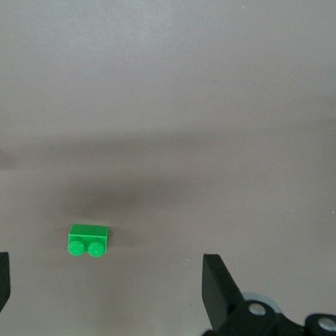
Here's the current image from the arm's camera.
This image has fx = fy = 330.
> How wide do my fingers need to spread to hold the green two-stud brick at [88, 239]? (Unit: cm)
Probably around 6.4 cm.
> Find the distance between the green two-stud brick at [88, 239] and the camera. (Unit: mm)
About 528 mm from the camera.
